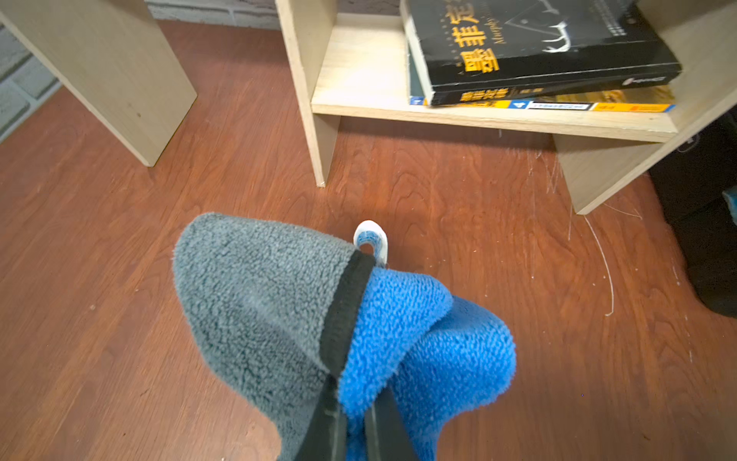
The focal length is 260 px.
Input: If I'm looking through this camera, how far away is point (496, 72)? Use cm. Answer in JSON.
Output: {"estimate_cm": 21.6}
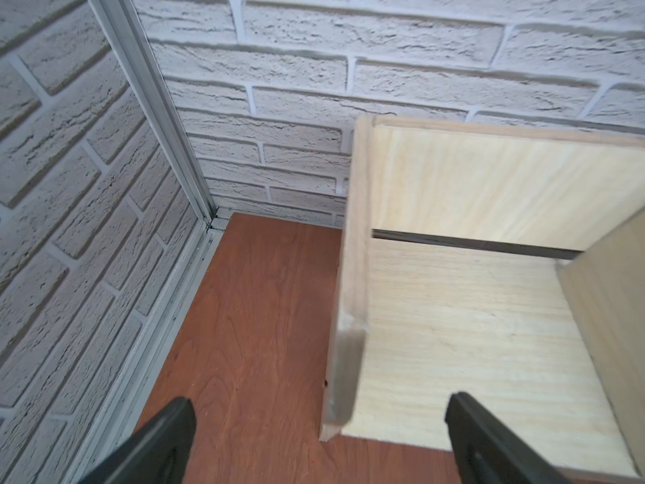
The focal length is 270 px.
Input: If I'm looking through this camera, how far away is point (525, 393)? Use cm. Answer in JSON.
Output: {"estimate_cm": 18.4}
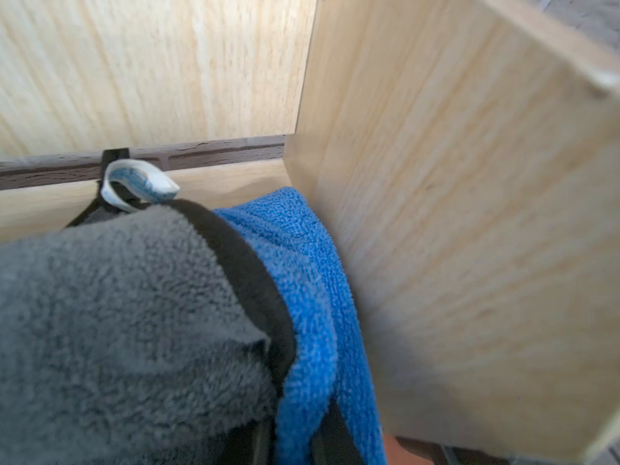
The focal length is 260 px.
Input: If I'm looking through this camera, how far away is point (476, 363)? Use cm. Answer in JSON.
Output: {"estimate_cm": 6.4}
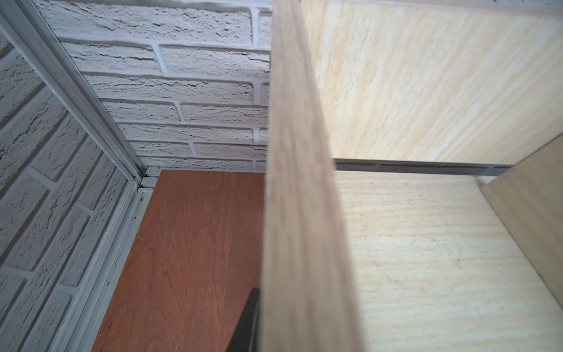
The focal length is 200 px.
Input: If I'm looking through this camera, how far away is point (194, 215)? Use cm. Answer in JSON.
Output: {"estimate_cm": 41.2}
